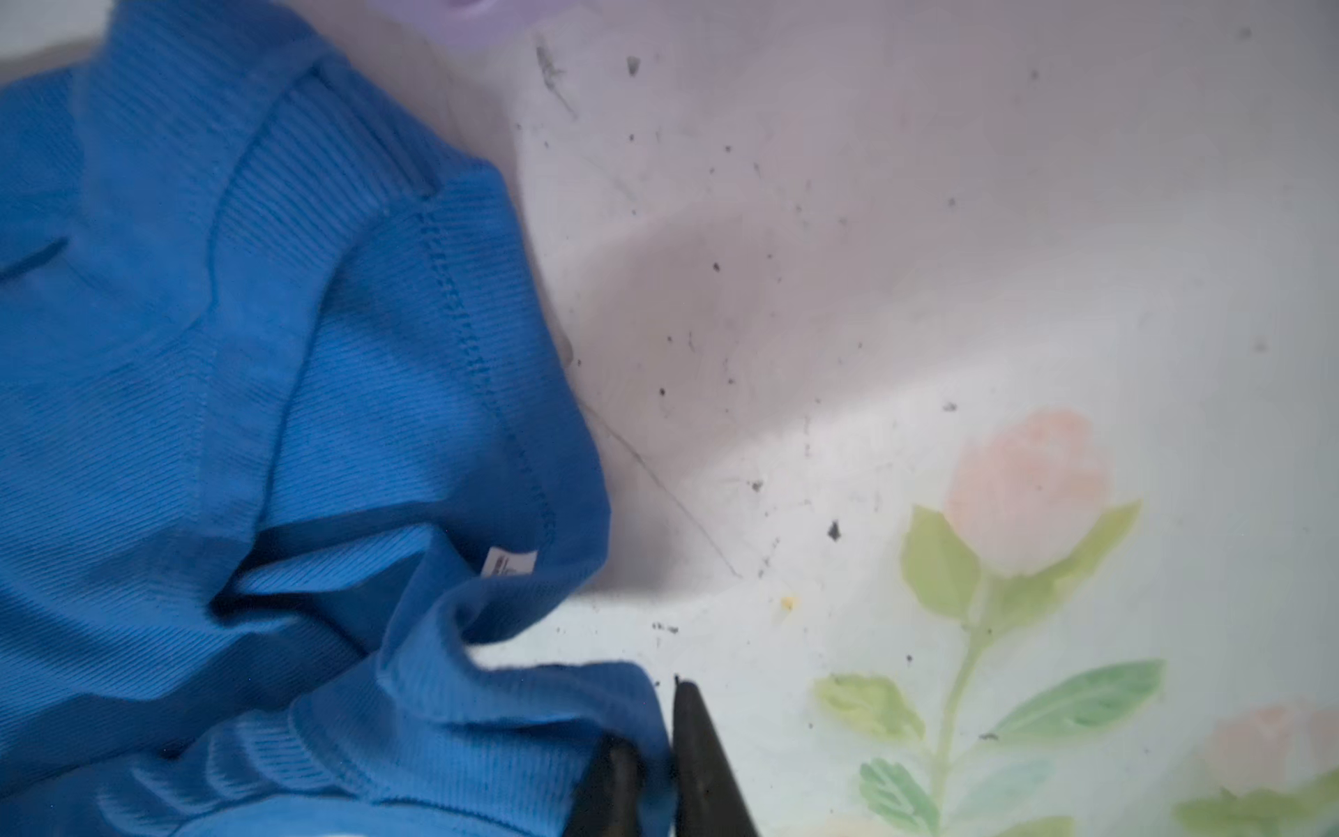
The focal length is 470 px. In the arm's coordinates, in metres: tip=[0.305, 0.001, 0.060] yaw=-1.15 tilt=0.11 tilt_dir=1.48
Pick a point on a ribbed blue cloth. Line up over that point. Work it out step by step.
Ribbed blue cloth: pixel (290, 416)
Where the gripper would land: (668, 554)
Error right in the picture ≈ -0.095 m
Error up in the picture ≈ 0.042 m
Picture right, in the arm's axes = (cos(yaw), sin(yaw)) = (cos(-1.15), sin(-1.15)) = (0.408, -0.913)
Picture up, in the arm's axes = (-sin(yaw), cos(yaw)) = (0.913, 0.408)
Move = error right × picture right + error up × picture up = -0.095 × (0.408, -0.913) + 0.042 × (0.913, 0.408) = (0.000, 0.104) m
Target = tip + move = (0.305, 0.001) + (0.000, 0.104) = (0.305, 0.105) m
Distance to move = √(0.000² + 0.104²) = 0.104 m
Lined up before moving (within 0.02 m)? 0.104 ≥ 0.02, so no
